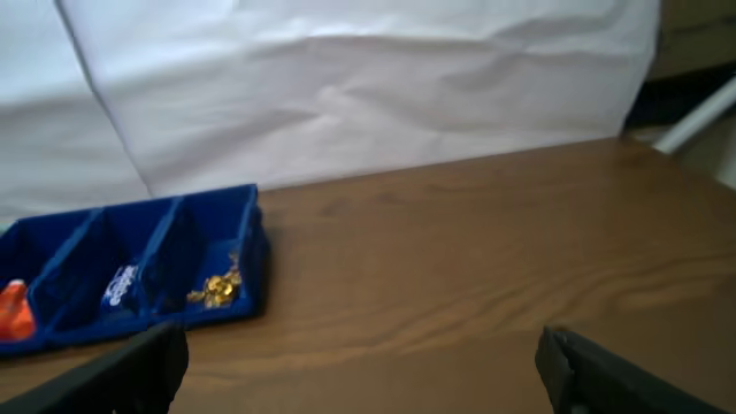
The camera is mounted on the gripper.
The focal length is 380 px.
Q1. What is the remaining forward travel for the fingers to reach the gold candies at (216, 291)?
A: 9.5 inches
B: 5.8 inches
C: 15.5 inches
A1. A: 9.5 inches

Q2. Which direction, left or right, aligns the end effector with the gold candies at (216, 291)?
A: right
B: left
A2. B: left

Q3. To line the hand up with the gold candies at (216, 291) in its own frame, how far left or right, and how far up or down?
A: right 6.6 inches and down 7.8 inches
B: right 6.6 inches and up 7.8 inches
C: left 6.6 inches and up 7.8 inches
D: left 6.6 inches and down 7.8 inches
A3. D: left 6.6 inches and down 7.8 inches

